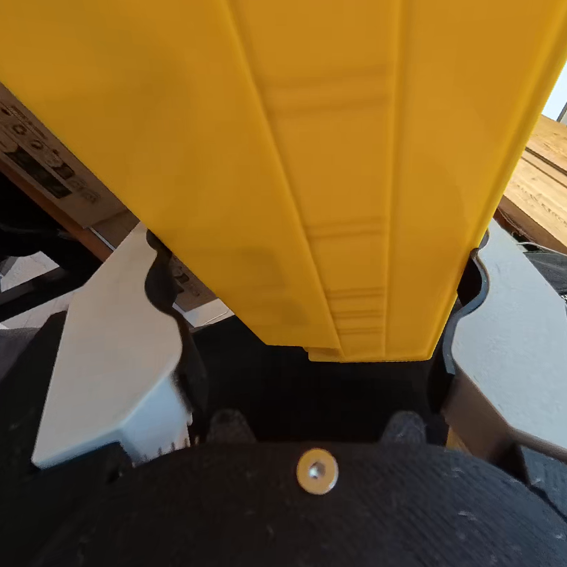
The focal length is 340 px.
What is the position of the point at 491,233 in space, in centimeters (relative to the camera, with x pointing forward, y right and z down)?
(10.2, 6.8, -1.7)

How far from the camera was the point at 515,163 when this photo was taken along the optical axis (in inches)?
2.67

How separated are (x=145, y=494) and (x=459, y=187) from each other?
0.269 ft

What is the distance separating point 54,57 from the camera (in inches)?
2.39

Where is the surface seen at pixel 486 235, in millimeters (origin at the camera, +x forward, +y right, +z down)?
(102, 66, -16)

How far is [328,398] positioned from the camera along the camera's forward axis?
20.2 cm

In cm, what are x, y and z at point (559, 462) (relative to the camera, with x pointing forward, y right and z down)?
(5.5, 4.5, 2.8)

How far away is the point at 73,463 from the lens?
64 mm

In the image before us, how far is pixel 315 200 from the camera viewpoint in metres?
0.085

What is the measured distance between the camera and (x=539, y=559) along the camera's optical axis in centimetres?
4.4

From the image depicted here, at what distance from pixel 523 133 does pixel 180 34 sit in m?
0.067

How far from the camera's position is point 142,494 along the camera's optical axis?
0.055 m

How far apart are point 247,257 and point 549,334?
8.3 cm

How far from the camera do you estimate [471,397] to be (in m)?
0.066

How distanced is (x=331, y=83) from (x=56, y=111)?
5.6cm

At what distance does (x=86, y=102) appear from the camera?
2.69 inches
